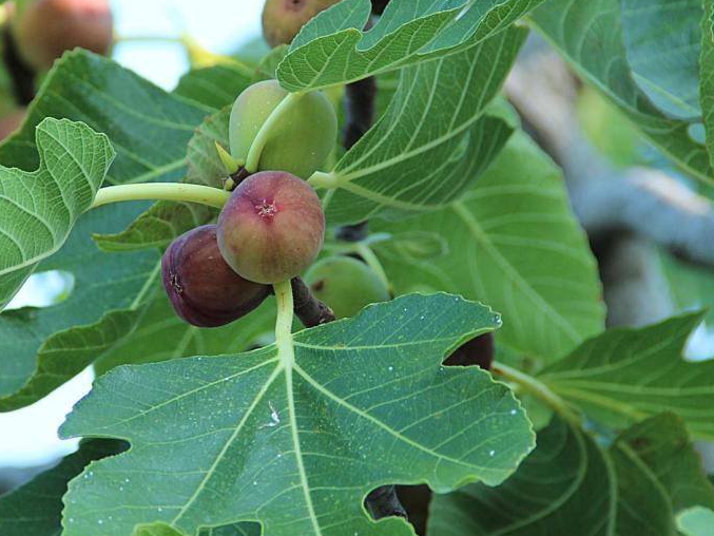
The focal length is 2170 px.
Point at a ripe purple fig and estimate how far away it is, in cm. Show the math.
Pixel: (271, 227)
Opposite edges: (245, 278), (297, 177)
Apparent span = √((297 - 245)² + (278 - 177)²) = 114 px
Real span ≈ 4.0 cm
Depth = focal length × real span / apparent span = 2170 × 4.0 / 114 = 76.1 cm
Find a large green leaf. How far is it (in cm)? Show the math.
Pixel: (301, 452)
Opposite edges: (70, 487), (528, 424)
Apparent span = √((528 - 70)² + (487 - 424)²) = 462 px
Real span ≈ 15.7 cm
Depth = focal length × real span / apparent span = 2170 × 15.7 / 462 = 73.7 cm
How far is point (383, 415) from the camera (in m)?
0.748
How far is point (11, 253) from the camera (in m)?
0.742
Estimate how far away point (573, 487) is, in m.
0.958
